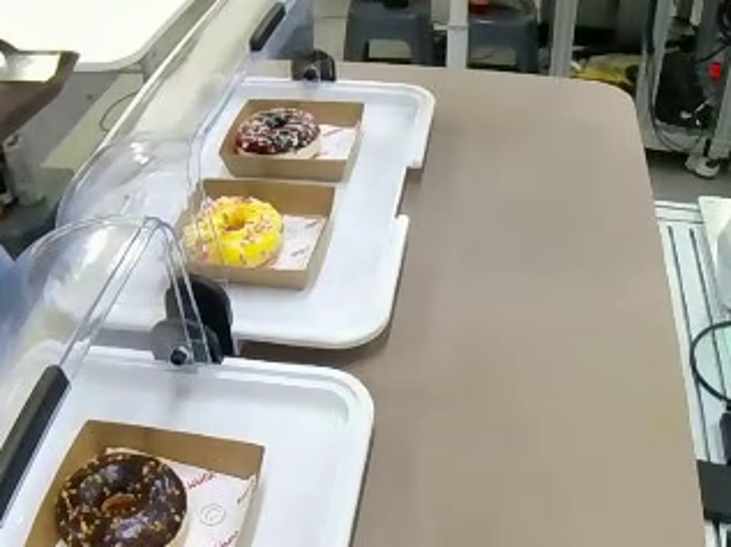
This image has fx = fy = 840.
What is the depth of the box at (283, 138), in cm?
94.7
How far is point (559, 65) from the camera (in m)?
2.26
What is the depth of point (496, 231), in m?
0.82
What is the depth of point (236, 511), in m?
0.56
